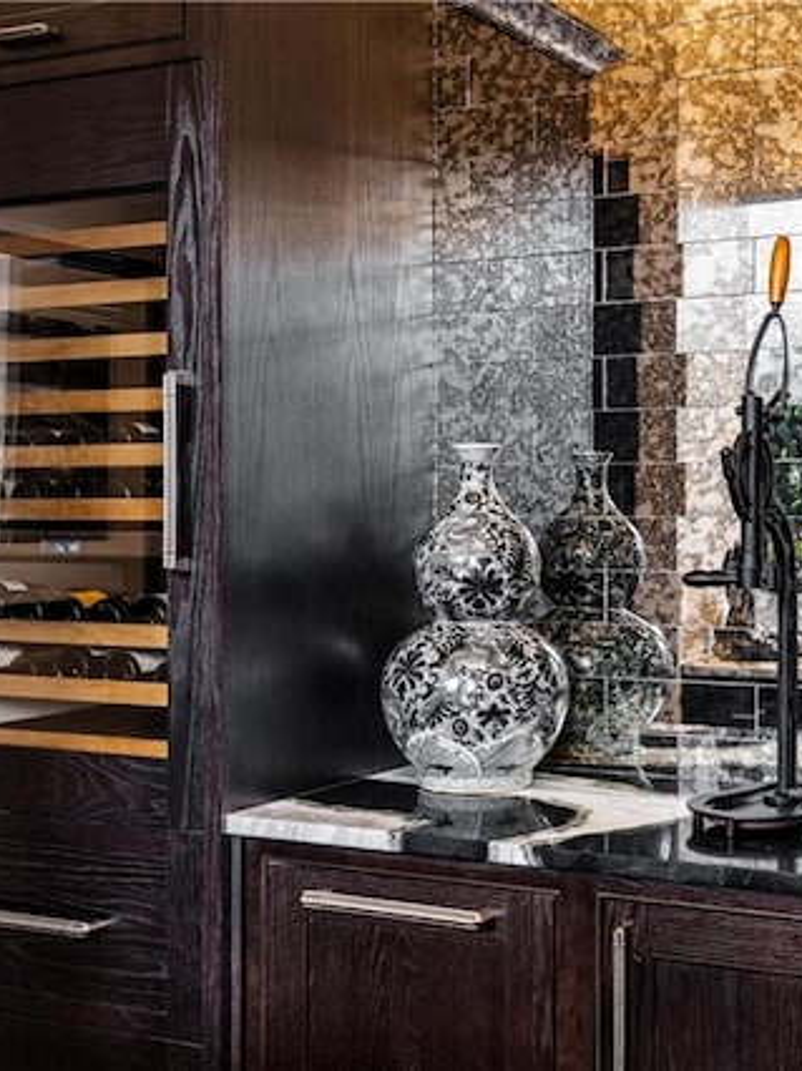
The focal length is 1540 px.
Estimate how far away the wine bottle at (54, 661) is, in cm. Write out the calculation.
Opposite edges: (6, 667), (90, 670)
Actual size ≈ 12.7 cm
Size in pixels = √((90 − 6)² + (670 − 667)²) = 84 px
Distance = focal length × actual size ÷ size in pixels = 1540 × 12.7 ÷ 84 = 232.8 cm
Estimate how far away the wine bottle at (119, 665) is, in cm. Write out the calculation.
Opposite edges: (89, 664), (141, 666)
Actual size ≈ 7.6 cm
Size in pixels = √((141 − 89)² + (666 − 664)²) = 52 px
Distance = focal length × actual size ÷ size in pixels = 1540 × 7.6 ÷ 52 = 225.1 cm
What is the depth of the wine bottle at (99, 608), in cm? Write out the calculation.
Opposite edges: (74, 600), (127, 604)
Actual size ≈ 8.1 cm
Size in pixels = √((127 − 74)² + (604 − 600)²) = 53 px
Distance = focal length × actual size ÷ size in pixels = 1540 × 8.1 ÷ 53 = 235.4 cm
